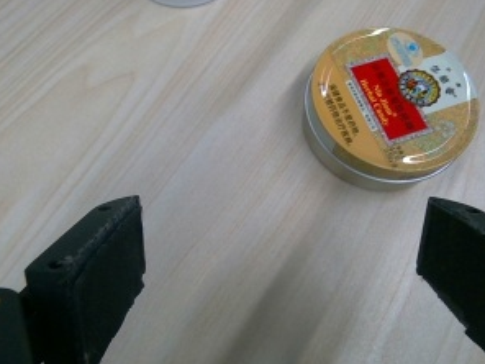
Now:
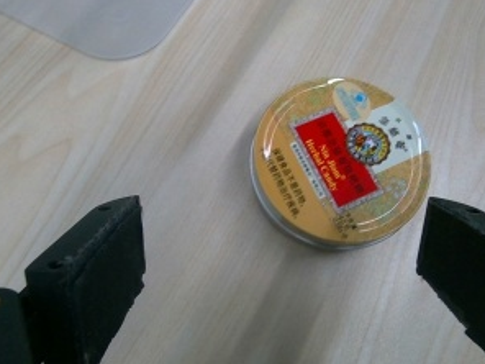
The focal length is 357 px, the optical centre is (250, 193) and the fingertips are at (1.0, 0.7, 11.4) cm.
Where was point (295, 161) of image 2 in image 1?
[350, 97]
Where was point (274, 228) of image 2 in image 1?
[321, 165]
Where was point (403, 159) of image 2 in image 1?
[452, 104]
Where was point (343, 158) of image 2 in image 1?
[395, 98]
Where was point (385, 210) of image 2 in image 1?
[434, 147]
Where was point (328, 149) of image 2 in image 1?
[381, 89]
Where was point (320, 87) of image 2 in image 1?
[375, 35]
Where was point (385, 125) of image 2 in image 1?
[436, 73]
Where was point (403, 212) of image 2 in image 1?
[450, 149]
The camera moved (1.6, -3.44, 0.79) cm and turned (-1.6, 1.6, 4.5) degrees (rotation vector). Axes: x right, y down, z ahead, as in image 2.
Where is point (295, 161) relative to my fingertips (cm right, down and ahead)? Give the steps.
In image 1: (350, 97)
Lens distortion: small
With the camera's turn undone = (350, 97) rotated by (1.6, -1.6, -4.5) degrees = (332, 80)
Disparity in y = 80 - 161 = -81 px
Pixels from centre = 80 - 193 = -113 px
Depth = (focal length × move down - pixels from centre × move ahead) / disparity = (357 × (-3.44) - (-113) × 0.79) / (-81) = (-1228.08 - (-89.27)) / (-81) = -1138.81 / (-81) = 14.1 cm
Right of the camera = (x - centre x) × depth / focal length = (295 - 250) × 14.1 / 357 = 1.8 cm
Down from the camera = (y - centre y) × depth / focal length = (161 - 193) × 14.1 / 357 = -1.3 cm
From the fingertips = (right, down, depth) - fingertips = (1.8, -1.3, 14.1) - (1.0, 0.7, 11.4) = (0.8, -2.0, 2.7) cm
Between the fingers? no
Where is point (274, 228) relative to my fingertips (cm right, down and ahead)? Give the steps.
In image 1: (321, 165)
Lens distortion: small
With the camera's turn undone = (321, 165) rotated by (1.6, -1.6, -4.5) degrees = (308, 150)
Disparity in y = 150 - 228 = -78 px
Pixels from centre = 150 - 193 = -43 px
Depth = (focal length × move down - pixels from centre × move ahead) / disparity = (357 × (-3.44) - (-43) × 0.79) / (-78) = (-1228.08 - (-33.97)) / (-78) = -1194.11 / (-78) = 15.3 cm
Right of the camera = (x - centre x) × depth / focal length = (274 - 250) × 15.3 / 357 = 1.0 cm
Down from the camera = (y - centre y) × depth / focal length = (228 - 193) × 15.3 / 357 = 1.5 cm
From the fingertips = (right, down, depth) - fingertips = (1.0, 1.5, 15.3) - (1.0, 0.7, 11.4) = (0.0, 0.8, 3.9) cm
Between the fingers? no
